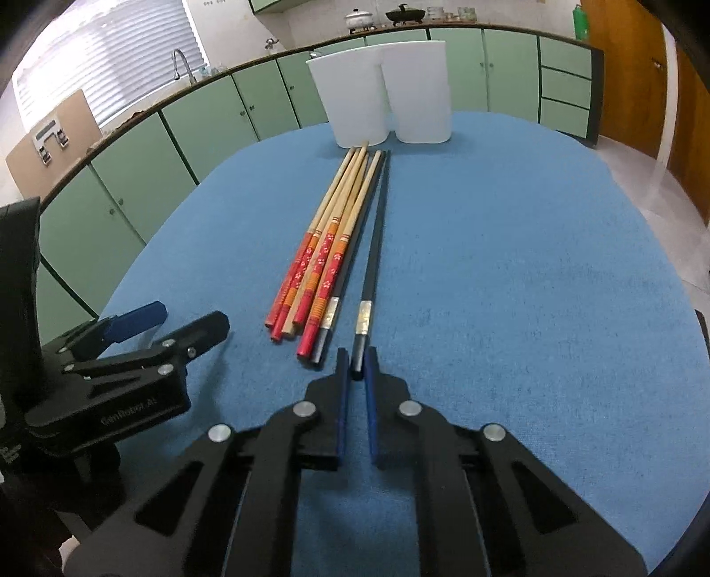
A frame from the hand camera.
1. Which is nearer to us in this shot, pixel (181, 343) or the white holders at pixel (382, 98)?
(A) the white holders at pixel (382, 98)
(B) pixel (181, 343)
B
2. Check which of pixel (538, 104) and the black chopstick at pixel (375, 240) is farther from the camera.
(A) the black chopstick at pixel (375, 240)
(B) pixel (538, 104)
B
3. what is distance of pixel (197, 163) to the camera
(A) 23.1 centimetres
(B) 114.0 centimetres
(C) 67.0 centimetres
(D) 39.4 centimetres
B
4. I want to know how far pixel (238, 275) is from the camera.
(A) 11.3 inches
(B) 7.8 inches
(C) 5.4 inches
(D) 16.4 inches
B
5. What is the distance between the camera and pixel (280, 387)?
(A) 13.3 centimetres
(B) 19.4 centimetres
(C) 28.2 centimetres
A
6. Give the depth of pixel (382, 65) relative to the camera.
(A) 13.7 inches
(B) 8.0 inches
B
